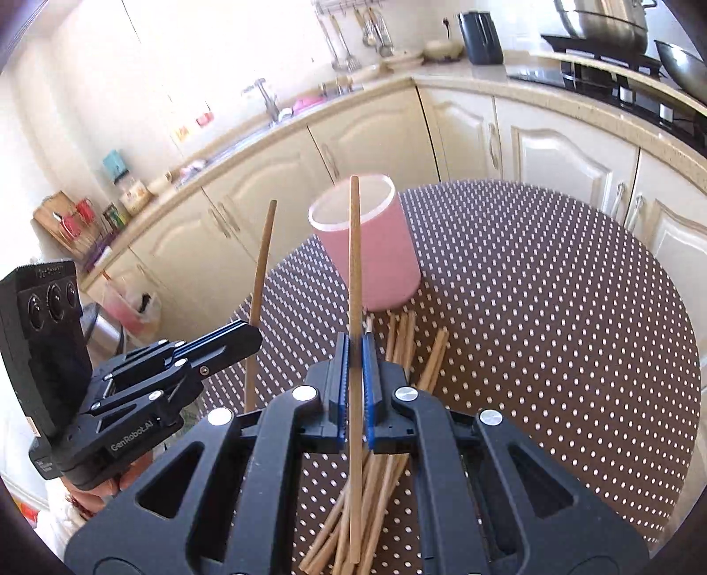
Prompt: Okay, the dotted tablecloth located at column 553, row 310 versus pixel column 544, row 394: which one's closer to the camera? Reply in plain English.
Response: Between the dotted tablecloth located at column 553, row 310 and pixel column 544, row 394, the one more in the foreground is pixel column 544, row 394.

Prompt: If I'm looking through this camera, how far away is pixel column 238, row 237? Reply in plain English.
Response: Pixel column 238, row 237 has a depth from the camera of 98.0 centimetres.

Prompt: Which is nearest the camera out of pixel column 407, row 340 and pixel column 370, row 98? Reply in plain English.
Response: The nearer to the camera, of pixel column 407, row 340 and pixel column 370, row 98, is pixel column 407, row 340.

